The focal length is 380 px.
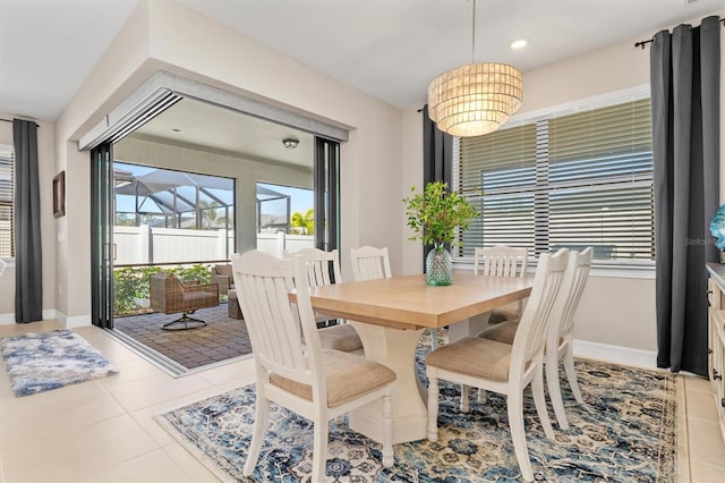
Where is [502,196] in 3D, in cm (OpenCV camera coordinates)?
(149, -48, 407)

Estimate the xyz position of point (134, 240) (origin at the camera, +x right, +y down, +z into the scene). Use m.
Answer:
(-3.85, -0.01, 6.43)

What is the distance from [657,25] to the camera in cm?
299

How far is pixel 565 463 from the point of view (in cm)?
173

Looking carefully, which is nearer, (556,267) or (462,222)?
(556,267)

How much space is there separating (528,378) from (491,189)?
2.70 metres

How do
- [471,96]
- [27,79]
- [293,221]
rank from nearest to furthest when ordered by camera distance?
[471,96] < [27,79] < [293,221]

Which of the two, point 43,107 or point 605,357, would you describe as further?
point 43,107

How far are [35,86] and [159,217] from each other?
10.2ft

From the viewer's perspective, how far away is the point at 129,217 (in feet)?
21.6

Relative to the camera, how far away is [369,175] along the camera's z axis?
4.37 meters

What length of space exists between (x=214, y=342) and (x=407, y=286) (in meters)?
2.58

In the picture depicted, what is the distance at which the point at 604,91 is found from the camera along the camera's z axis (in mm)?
3363

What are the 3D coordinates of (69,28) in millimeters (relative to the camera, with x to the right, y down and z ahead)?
(-2329, -1689, 3031)

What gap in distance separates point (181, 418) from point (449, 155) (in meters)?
3.52

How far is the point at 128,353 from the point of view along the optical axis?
3520mm

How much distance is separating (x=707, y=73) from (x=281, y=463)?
3.80 metres

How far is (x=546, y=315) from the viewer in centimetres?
184

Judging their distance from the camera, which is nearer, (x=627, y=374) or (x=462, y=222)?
(x=462, y=222)

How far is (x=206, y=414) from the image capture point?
7.34ft

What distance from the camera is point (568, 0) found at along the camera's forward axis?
2.70 metres

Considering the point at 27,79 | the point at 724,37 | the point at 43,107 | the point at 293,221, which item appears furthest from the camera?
the point at 293,221

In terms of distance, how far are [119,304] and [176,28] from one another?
468cm
